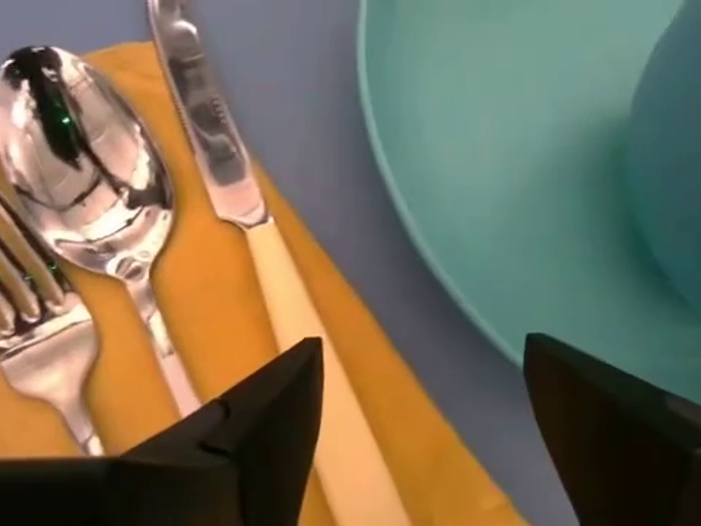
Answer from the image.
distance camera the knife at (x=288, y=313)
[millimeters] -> 138mm
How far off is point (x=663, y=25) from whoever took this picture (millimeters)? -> 204mm
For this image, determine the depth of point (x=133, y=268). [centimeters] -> 13.7cm
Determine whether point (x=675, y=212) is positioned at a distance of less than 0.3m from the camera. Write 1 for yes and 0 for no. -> 1
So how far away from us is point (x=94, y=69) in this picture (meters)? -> 0.136m
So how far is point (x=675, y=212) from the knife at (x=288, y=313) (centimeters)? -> 11.3cm
